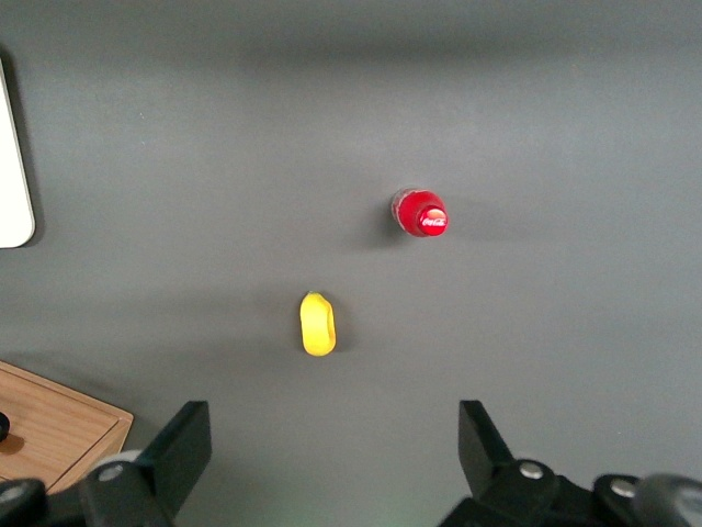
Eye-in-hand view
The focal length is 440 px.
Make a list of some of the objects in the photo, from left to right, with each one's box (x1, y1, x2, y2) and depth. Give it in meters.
yellow plastic object: [301, 292, 336, 357], 0.552 m
red bottle: [392, 188, 449, 237], 0.452 m

